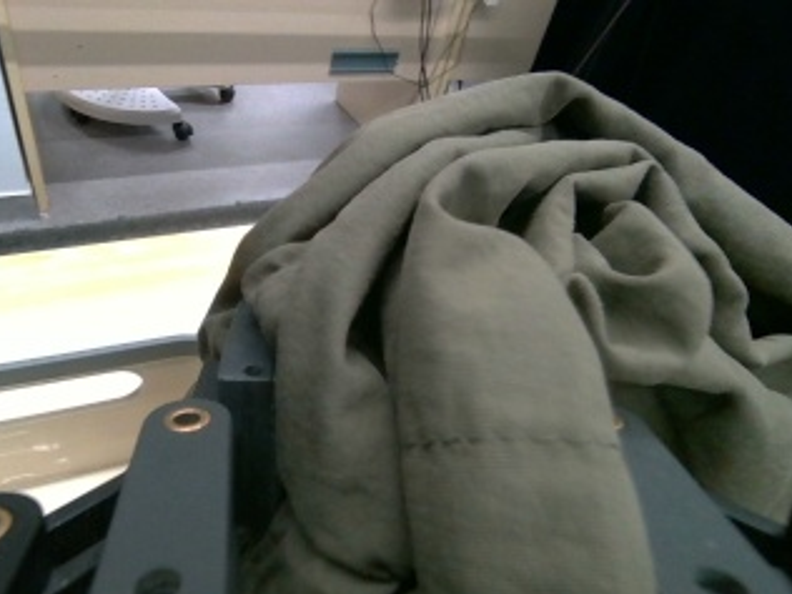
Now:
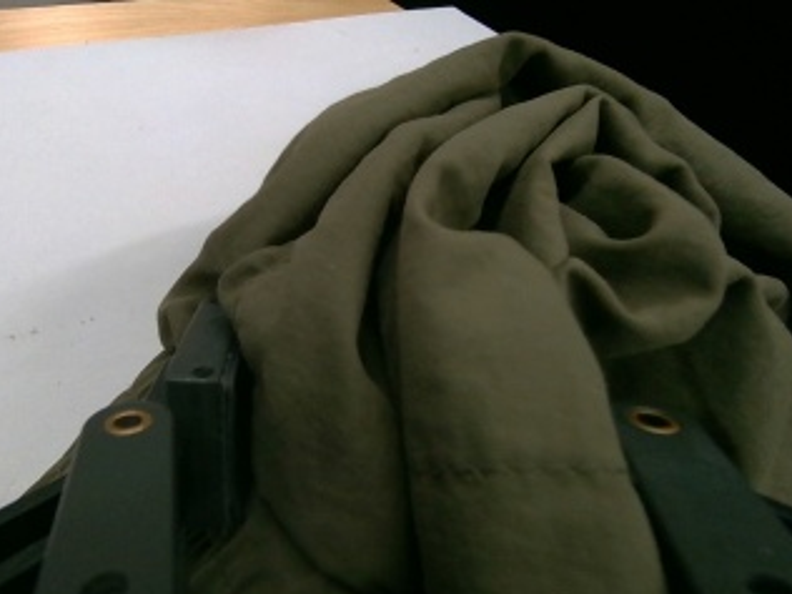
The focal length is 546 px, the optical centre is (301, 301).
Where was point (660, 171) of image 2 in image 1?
moved
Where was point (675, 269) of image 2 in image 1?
moved
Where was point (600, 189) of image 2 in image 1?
moved
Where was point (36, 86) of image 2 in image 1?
hidden
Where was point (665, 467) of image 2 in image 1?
on the gripper
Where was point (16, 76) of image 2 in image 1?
hidden
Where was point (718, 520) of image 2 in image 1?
on the gripper
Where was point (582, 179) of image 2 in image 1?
moved
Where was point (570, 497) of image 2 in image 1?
on the gripper
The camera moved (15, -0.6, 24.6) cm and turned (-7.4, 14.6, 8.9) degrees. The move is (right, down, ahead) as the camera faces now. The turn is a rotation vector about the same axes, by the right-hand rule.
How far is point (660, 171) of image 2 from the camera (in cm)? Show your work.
Match in image 1: it moved, so can't triangulate
Depth by eye ≈ 10.1 cm
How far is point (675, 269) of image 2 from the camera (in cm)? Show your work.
Match in image 1: it moved, so can't triangulate
Depth by eye ≈ 8.8 cm
